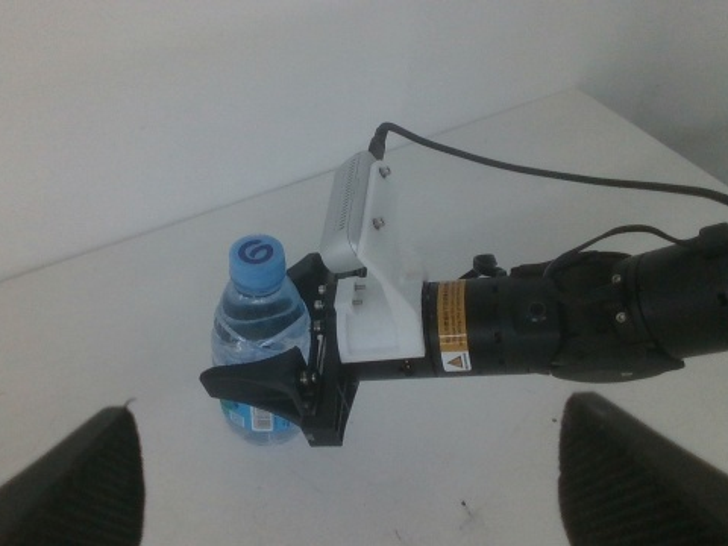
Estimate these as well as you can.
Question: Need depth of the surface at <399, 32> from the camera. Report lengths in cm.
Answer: I'd say 64.6 cm.

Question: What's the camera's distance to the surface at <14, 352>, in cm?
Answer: Looks like 53.2 cm.

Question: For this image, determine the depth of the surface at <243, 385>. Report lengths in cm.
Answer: It's roughly 40.2 cm from the lens.

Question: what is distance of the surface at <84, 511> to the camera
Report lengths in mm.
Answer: That's 91 mm.

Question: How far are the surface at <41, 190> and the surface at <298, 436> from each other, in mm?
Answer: Best guess: 287 mm.

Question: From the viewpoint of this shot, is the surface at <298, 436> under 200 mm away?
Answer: no

